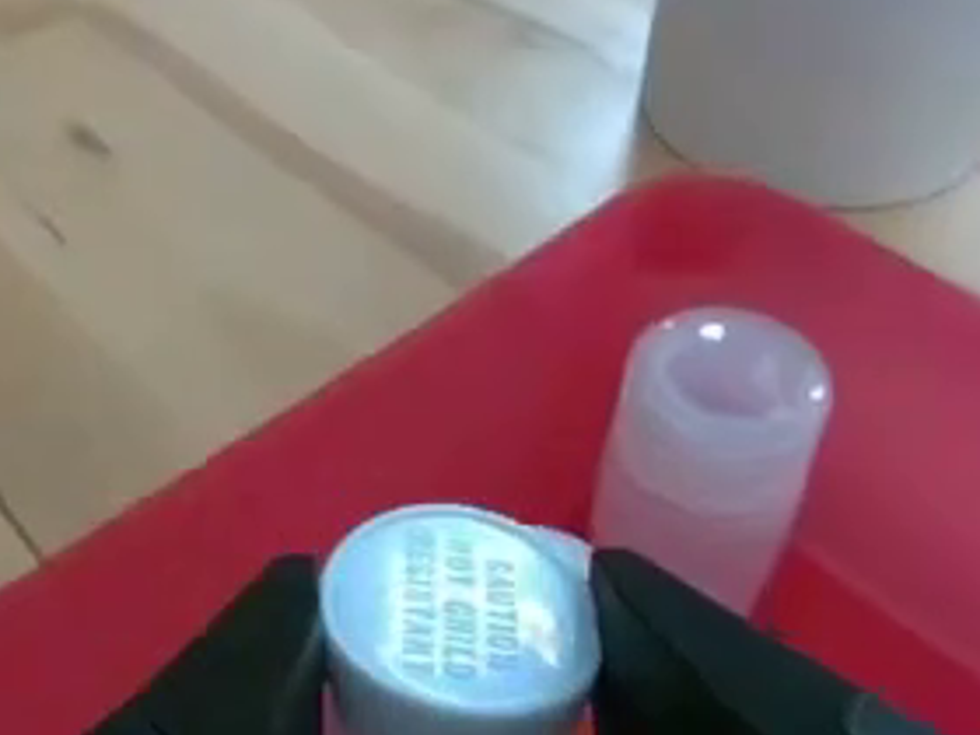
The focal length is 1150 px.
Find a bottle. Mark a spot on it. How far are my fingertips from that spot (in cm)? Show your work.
Where the fingertips would meet: pixel (481, 614), depth ≈ 10.9 cm
Bottle: pixel (729, 386), depth ≈ 17.5 cm
Ahead = object depth - fingertip depth = 17.5 - 10.9 = 6.6 cm
Right of the fingertips ≈ 4.4 cm
Down from the fingertips ≈ -2.3 cm
Distance = √(ahead² + right² + down²) = √(6.6² + 4.4² + (-2.3)²) = 8.3 cm
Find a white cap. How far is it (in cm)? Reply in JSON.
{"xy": [456, 603], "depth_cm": 10.0}
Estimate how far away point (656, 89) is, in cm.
32.5
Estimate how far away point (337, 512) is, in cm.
18.1
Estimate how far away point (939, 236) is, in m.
0.30
